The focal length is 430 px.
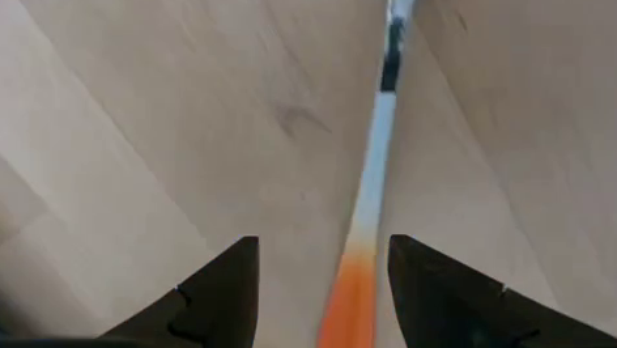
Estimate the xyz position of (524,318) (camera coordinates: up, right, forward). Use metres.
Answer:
(-0.022, 0.032, 0.065)

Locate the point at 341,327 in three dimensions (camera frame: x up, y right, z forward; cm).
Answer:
(-6.0, 1.3, 16.5)

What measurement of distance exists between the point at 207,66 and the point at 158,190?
49mm

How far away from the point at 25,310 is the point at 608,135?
23.3 centimetres

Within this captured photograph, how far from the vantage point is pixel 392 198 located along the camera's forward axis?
139 mm

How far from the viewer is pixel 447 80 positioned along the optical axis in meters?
0.120

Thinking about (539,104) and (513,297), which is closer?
(513,297)

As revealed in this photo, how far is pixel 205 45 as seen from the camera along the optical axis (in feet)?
0.398

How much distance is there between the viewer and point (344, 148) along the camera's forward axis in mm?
132

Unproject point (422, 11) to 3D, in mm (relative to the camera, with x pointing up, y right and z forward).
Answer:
(42, 30, 112)

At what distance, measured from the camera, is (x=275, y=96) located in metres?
0.127

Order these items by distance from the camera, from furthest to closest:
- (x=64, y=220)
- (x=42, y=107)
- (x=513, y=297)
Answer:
(x=64, y=220) > (x=42, y=107) > (x=513, y=297)

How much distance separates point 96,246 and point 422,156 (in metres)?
0.127

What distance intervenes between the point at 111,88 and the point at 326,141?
7.0 centimetres

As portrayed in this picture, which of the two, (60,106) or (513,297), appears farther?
(60,106)

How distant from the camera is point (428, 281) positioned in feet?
0.274

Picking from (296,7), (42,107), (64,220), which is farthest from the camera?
(64,220)

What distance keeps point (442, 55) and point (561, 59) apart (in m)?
0.030

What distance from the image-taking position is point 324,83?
124 millimetres

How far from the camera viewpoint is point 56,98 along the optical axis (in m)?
0.133

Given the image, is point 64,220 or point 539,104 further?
point 64,220

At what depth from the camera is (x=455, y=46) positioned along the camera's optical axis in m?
0.116
